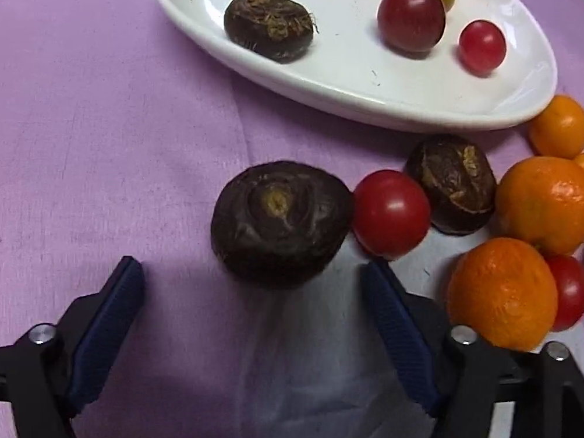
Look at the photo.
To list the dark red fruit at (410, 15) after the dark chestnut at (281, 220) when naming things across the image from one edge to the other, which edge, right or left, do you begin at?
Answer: left
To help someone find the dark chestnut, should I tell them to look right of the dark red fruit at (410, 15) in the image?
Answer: no
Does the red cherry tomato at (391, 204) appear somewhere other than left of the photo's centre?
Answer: yes
